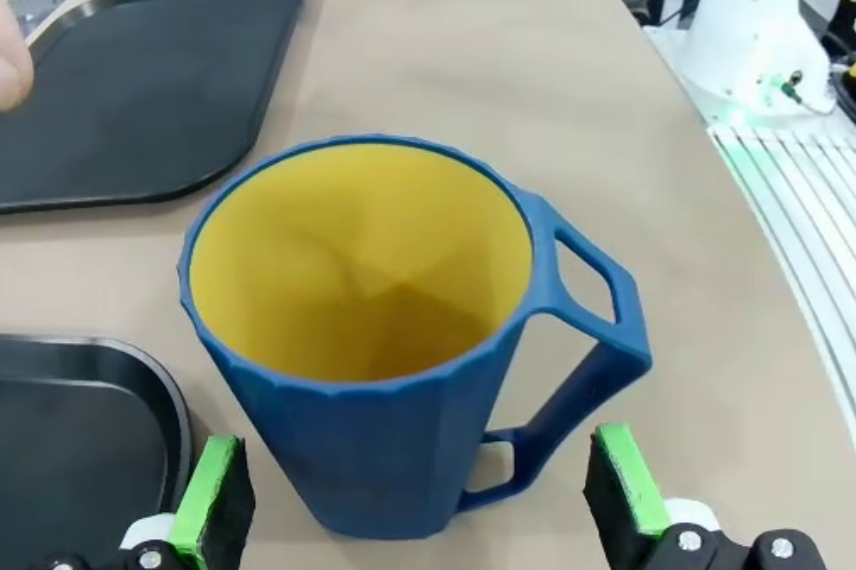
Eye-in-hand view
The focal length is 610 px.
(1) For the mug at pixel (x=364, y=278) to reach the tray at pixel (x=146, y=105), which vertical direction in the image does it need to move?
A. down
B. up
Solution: B
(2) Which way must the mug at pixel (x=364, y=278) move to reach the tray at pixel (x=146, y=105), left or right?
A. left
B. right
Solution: A
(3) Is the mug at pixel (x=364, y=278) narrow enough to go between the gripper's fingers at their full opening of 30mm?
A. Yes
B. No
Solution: B
